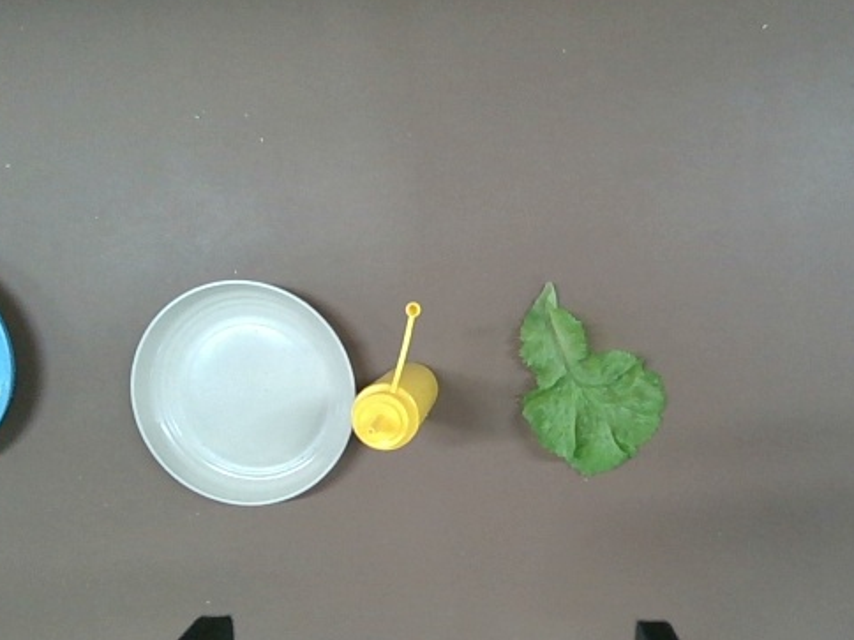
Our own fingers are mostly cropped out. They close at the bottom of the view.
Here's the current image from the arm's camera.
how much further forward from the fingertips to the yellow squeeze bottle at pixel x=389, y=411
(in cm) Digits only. 29.9
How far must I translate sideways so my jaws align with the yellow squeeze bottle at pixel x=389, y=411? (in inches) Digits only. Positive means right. -2.0
